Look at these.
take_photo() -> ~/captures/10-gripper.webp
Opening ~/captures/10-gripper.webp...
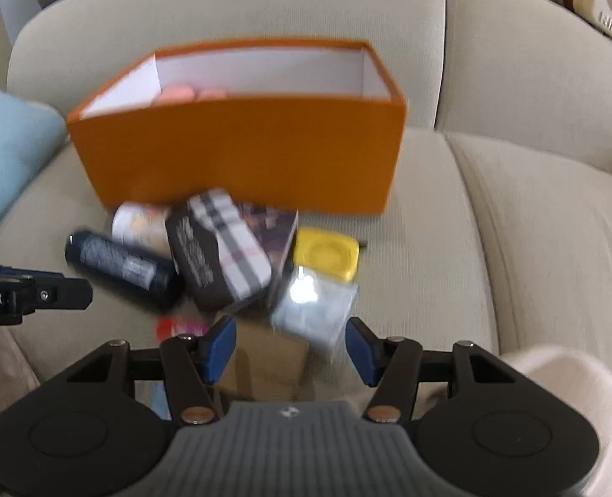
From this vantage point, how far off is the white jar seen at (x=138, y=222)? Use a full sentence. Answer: In camera coordinates, the white jar seen at (x=138, y=222) has a depth of 25.7 centimetres.
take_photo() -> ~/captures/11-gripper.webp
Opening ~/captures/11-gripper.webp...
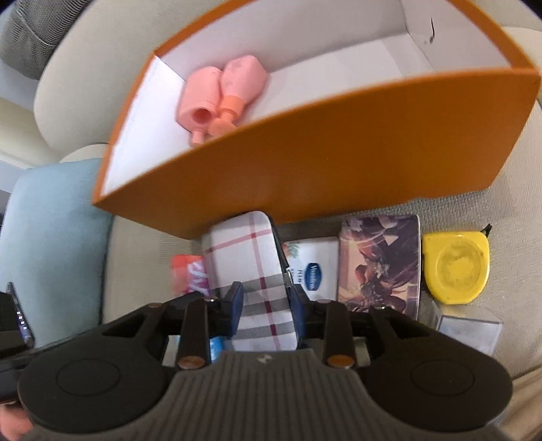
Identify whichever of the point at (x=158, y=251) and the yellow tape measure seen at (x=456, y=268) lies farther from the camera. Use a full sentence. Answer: Between the point at (x=158, y=251) and the yellow tape measure seen at (x=456, y=268), the one lying at greater depth is the point at (x=158, y=251).
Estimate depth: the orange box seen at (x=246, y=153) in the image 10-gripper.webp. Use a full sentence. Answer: Along the camera's viewing axis, the orange box seen at (x=246, y=153) in the image 10-gripper.webp is 23.2 centimetres out.
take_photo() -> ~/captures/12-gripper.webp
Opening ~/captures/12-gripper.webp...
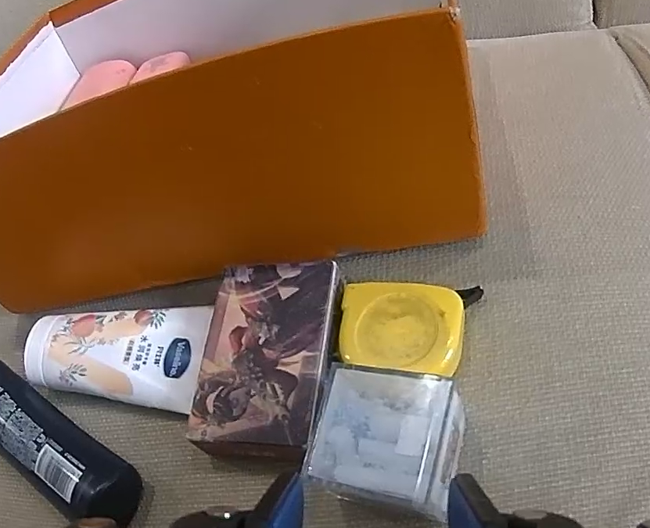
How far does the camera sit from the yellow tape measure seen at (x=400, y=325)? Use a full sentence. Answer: The picture puts the yellow tape measure seen at (x=400, y=325) at a depth of 24.0 centimetres.
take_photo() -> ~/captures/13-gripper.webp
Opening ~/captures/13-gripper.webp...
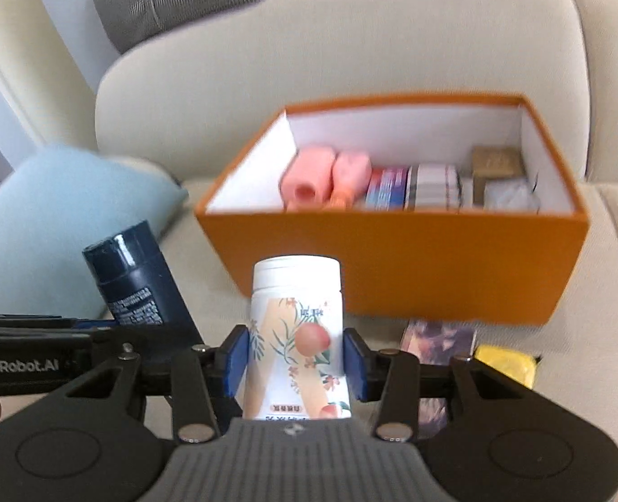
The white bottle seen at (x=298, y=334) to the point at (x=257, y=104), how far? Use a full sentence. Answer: Measured point to point, the white bottle seen at (x=298, y=334) and the point at (x=257, y=104) are 45.4 centimetres apart.
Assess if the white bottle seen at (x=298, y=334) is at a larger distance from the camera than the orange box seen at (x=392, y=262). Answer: Nope.
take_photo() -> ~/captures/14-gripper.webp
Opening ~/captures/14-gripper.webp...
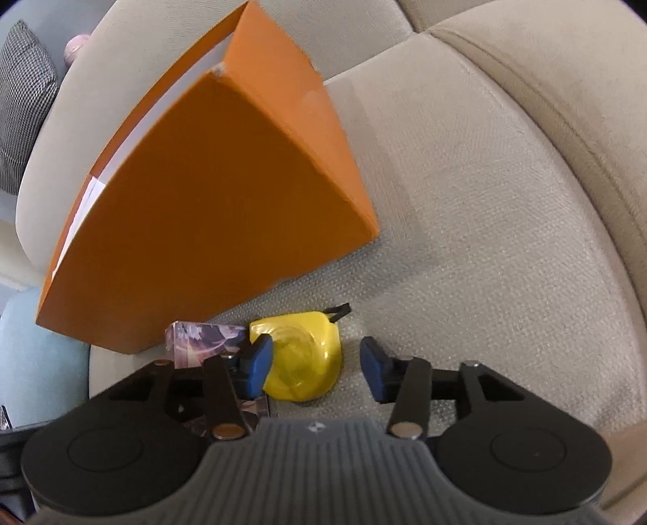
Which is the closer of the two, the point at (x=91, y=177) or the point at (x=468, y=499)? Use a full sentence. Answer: Of the two, the point at (x=91, y=177) and the point at (x=468, y=499), the one nearest the camera is the point at (x=468, y=499).
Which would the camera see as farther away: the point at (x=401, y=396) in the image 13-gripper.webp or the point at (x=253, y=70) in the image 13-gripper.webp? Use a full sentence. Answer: Out of the point at (x=401, y=396) in the image 13-gripper.webp and the point at (x=253, y=70) in the image 13-gripper.webp, the one further from the camera is the point at (x=253, y=70) in the image 13-gripper.webp.
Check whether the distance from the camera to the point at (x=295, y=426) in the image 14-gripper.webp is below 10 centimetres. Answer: Yep.
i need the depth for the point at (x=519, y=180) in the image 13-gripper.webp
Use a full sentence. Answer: The distance from the camera to the point at (x=519, y=180) in the image 13-gripper.webp is 28.1 centimetres.
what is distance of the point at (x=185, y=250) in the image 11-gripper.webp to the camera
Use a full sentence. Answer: The distance between the camera and the point at (x=185, y=250) in the image 11-gripper.webp comes out to 28.6 centimetres.
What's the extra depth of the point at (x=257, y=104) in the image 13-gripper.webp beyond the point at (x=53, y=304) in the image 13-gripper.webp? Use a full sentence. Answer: Depth-wise, the point at (x=257, y=104) in the image 13-gripper.webp exceeds the point at (x=53, y=304) in the image 13-gripper.webp by 13.8 centimetres.
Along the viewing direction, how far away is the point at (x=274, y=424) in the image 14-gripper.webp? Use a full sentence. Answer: The camera is separated from the point at (x=274, y=424) in the image 14-gripper.webp by 6.1 centimetres.
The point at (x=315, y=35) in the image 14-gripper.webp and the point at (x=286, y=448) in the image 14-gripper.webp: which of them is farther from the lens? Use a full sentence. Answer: Comparing the point at (x=286, y=448) in the image 14-gripper.webp and the point at (x=315, y=35) in the image 14-gripper.webp, the more distant object is the point at (x=315, y=35) in the image 14-gripper.webp.
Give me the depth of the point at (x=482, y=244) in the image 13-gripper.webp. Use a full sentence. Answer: The estimated depth of the point at (x=482, y=244) in the image 13-gripper.webp from the camera is 19.5 centimetres.
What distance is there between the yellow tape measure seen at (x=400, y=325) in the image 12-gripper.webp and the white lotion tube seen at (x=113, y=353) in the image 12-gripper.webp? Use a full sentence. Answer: distance from the yellow tape measure seen at (x=400, y=325) in the image 12-gripper.webp to the white lotion tube seen at (x=113, y=353) in the image 12-gripper.webp is roughly 14.1 centimetres
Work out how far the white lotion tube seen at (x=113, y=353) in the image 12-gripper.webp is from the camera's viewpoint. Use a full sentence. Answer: The white lotion tube seen at (x=113, y=353) in the image 12-gripper.webp has a depth from the camera of 27.3 centimetres.
